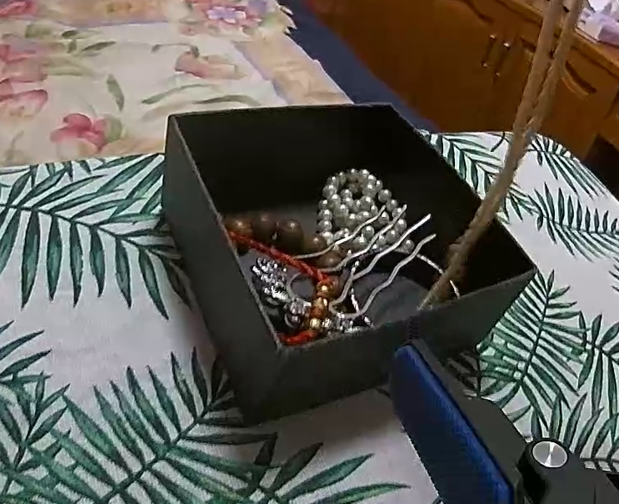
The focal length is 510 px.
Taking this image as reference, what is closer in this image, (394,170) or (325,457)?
(325,457)

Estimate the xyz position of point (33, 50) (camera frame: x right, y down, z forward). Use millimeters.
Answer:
(-566, -423, 900)

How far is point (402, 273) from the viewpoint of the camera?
265 millimetres

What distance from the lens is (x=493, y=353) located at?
24.8 cm

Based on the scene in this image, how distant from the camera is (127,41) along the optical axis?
1.00 metres

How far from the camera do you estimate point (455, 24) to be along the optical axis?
1447mm

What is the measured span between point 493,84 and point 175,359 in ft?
4.70

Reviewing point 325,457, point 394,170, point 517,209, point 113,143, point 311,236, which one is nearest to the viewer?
point 325,457

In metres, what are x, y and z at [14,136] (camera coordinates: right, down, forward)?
(-0.453, -0.177, 0.685)

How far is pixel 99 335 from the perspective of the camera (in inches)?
7.72

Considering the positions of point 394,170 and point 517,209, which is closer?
point 394,170

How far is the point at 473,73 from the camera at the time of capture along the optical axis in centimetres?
144.5

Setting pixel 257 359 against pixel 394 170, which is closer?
pixel 257 359

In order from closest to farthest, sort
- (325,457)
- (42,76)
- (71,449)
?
(71,449), (325,457), (42,76)

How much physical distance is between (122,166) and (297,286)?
0.13 m

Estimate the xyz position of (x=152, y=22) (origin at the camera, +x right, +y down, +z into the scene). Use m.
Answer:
(-0.362, -0.553, 1.101)

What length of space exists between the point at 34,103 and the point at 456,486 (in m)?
0.89

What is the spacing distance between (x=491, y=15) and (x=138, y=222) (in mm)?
1423

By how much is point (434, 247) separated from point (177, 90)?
30.23 inches

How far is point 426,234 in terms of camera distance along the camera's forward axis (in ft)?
0.87

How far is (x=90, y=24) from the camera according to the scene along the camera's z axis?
103.0cm

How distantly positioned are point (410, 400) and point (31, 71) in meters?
0.99

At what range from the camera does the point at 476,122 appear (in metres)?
1.49
